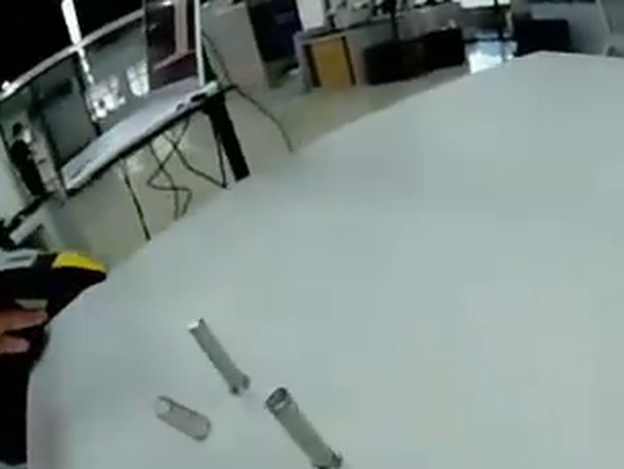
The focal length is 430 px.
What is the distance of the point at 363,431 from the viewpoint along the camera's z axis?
0.209 m

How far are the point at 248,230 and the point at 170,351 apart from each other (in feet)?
0.607

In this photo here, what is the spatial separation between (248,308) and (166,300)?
0.128 metres

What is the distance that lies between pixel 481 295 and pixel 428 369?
6.8 cm

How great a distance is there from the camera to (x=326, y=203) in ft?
1.578

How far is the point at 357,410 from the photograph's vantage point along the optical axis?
22.3 cm

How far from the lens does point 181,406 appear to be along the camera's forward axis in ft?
0.925

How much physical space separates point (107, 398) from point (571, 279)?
382 mm

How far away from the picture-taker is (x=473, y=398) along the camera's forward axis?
198 millimetres

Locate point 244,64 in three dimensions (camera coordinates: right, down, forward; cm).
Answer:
(-95.4, -211.6, 515.5)

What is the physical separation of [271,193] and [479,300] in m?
0.369

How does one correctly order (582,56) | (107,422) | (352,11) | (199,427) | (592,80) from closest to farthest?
(199,427), (107,422), (592,80), (582,56), (352,11)

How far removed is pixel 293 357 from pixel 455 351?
109 millimetres

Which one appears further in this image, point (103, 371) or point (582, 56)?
point (582, 56)

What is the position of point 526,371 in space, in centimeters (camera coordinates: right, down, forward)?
(11.0, 7.1, 19.7)

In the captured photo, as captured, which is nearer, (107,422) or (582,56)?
(107,422)

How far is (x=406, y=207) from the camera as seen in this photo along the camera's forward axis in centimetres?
40.6

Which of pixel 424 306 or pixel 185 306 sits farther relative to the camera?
pixel 185 306

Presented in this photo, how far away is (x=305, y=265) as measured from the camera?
38.1 centimetres

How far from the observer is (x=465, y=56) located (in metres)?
4.694

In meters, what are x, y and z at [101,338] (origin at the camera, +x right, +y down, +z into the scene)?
(-0.241, 0.099, 0.433)

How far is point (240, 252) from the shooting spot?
1.493 feet

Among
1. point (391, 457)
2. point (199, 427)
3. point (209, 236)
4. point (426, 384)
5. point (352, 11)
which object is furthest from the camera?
point (352, 11)
